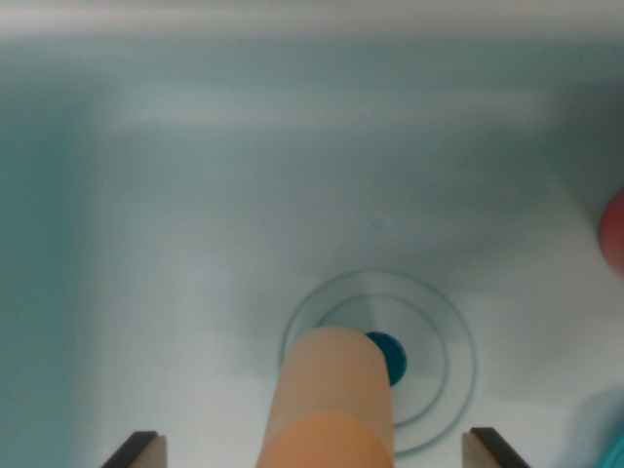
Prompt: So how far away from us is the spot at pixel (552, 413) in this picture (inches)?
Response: ~7.1 inches

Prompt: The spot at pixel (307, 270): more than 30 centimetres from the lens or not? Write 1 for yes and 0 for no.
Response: 0

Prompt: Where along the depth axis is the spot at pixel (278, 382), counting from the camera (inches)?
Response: ~6.0 inches

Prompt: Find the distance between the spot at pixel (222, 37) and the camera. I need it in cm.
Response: ~11.6 centimetres

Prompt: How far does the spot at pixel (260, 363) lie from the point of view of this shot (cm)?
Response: ~18.7 centimetres

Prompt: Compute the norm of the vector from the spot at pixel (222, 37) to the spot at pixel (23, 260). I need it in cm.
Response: ~8.7 centimetres

